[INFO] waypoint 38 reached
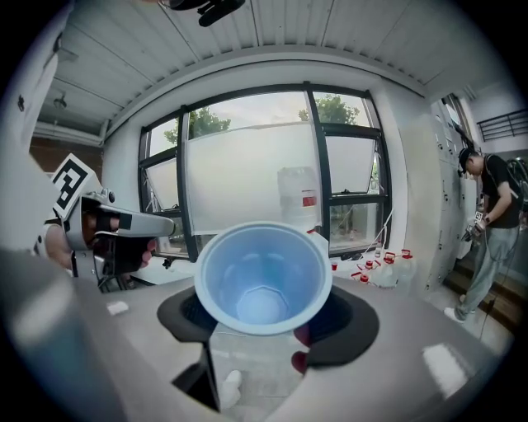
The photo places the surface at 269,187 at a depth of 1.38 m.
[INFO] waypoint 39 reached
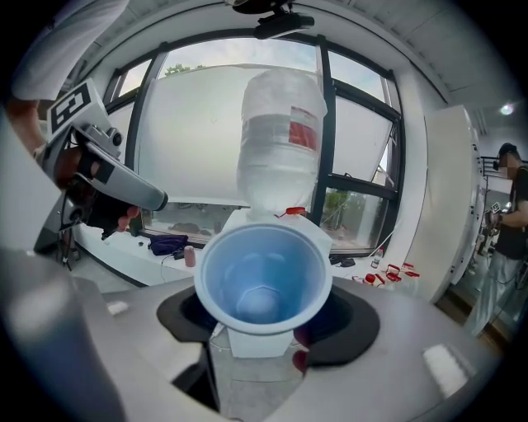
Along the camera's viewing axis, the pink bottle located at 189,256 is 0.73 m out.
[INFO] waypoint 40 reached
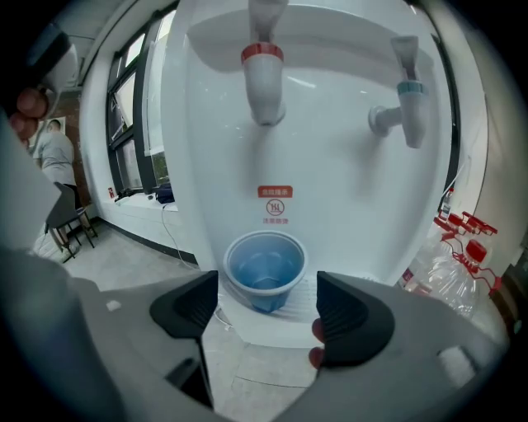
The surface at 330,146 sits 0.09 m from the camera.
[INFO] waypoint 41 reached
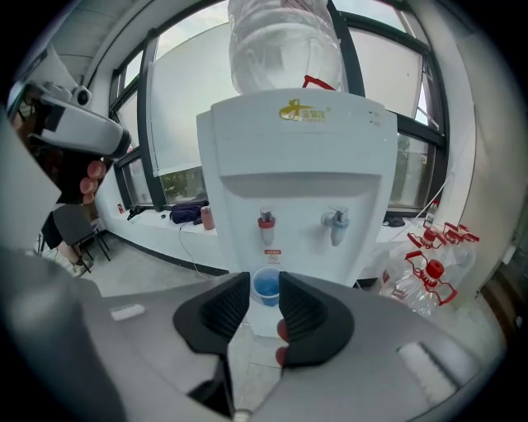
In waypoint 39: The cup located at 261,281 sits 0.11 m from the camera.
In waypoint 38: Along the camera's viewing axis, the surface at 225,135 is 1.38 m out.
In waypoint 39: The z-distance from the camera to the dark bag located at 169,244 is 0.81 m.
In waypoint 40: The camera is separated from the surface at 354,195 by 0.11 m.
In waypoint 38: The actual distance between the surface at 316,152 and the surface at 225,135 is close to 1.09 m.
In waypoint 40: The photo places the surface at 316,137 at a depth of 0.09 m.
